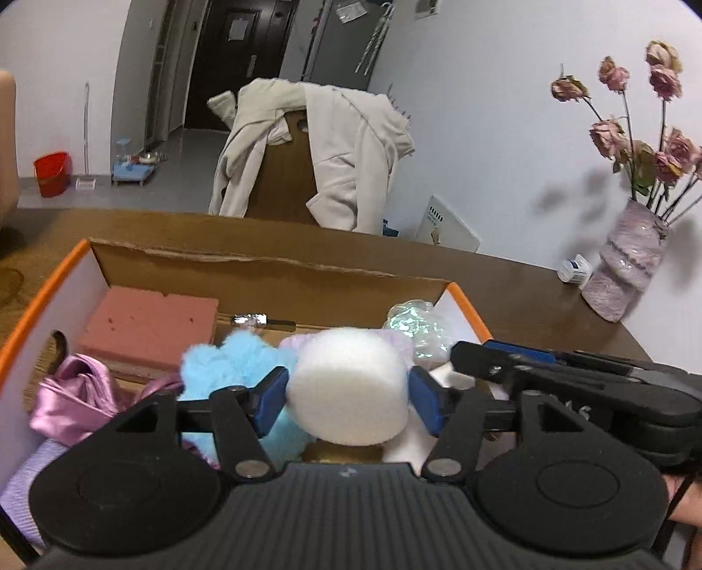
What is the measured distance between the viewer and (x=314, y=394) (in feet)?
0.444

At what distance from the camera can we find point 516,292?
0.482 meters

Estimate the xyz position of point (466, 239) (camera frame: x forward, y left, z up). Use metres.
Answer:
(1.147, -0.429, 0.198)

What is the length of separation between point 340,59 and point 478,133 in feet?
5.913

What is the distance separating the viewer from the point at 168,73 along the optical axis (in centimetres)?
261.6

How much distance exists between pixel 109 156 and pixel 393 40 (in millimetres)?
2334

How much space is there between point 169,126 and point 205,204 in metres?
2.218

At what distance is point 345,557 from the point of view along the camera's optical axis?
0.122 ft

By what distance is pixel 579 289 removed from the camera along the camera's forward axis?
596 millimetres

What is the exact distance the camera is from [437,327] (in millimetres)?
261

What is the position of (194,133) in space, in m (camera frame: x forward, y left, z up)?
(3.576, 2.026, 2.087)

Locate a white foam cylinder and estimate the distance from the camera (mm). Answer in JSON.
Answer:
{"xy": [347, 386], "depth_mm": 133}

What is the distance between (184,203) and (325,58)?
1.613 meters

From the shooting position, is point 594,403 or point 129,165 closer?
point 594,403

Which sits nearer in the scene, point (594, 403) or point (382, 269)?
point (594, 403)

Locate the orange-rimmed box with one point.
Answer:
[52, 301]

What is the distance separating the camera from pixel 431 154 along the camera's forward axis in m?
1.421

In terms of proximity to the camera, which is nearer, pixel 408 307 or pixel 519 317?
pixel 408 307

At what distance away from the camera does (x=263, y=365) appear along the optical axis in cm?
17.9
